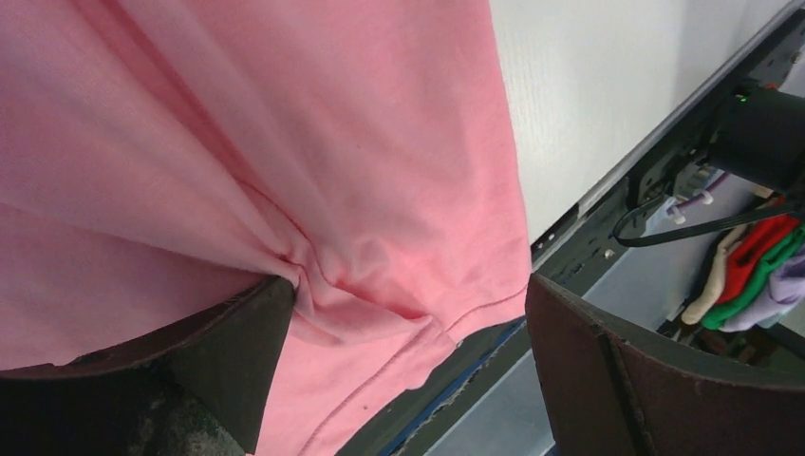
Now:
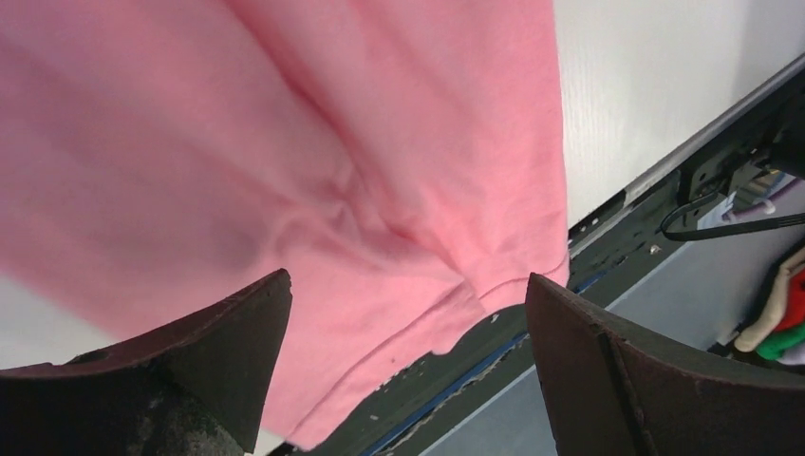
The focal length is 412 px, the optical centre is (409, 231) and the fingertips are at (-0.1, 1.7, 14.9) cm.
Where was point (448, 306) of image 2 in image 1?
[418, 346]
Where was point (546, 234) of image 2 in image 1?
[509, 259]
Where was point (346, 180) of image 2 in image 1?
[302, 255]
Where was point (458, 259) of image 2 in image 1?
[422, 298]
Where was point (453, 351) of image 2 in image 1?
[426, 383]
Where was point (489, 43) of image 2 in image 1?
[432, 87]
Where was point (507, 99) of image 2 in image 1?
[456, 140]
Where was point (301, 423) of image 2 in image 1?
out of view
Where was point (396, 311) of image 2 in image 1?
[363, 362]
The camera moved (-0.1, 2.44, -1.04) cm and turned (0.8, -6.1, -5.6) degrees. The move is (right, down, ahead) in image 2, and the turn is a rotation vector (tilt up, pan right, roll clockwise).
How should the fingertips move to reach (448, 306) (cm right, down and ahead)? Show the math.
Match in image 1: (418, 346)
Lens distortion: small
Without the rotation = (418, 346) rotated by (-0.8, 6.1, 5.6) degrees = (450, 355)
Disparity in y = 355 − 306 = 49 px
Pixels from centre = 355 − 231 = 124 px
Depth = (focal length × move down − pixels from centre × move ahead) ÷ disparity = (412 × 2.44 − 124 × (-1.04)) ÷ 49 = (1005.28 − (-128.96)) ÷ 49 = 1134.24 ÷ 49 = 23.1 cm
Right of the camera = (x − centre x) × depth ÷ focal length = (448 − 409) × 23.1 ÷ 412 = 2.2 cm
Down from the camera = (y − centre y) × depth ÷ focal length = (306 − 231) × 23.1 ÷ 412 = 4.2 cm
From the fingertips = (right, down, depth) − fingertips = (2.2, 4.2, 23.1) − (-0.1, 1.7, 14.9) = (2.3, 2.5, 8.2) cm
If I closed now, would that point be between the fingertips? no
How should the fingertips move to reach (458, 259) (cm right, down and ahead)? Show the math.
Match in image 1: (422, 298)
Lens distortion: small
Without the rotation = (422, 298) rotated by (-0.8, 6.1, 5.6) degrees = (459, 308)
Disparity in y = 308 − 259 = 49 px
Pixels from centre = 308 − 231 = 77 px
Depth = (focal length × move down − pixels from centre × move ahead) ÷ disparity = (412 × 2.44 − 77 × (-1.04)) ÷ 49 = (1005.28 − (-80.08)) ÷ 49 = 1085.36 ÷ 49 = 22.2 cm
Right of the camera = (x − centre x) × depth ÷ focal length = (458 − 409) × 22.2 ÷ 412 = 2.6 cm
Down from the camera = (y − centre y) × depth ÷ focal length = (259 − 231) × 22.2 ÷ 412 = 1.5 cm
From the fingertips = (right, down, depth) − fingertips = (2.6, 1.5, 22.2) − (-0.1, 1.7, 14.9) = (2.7, -0.2, 7.3) cm
If I closed now, would that point be between the fingertips? no
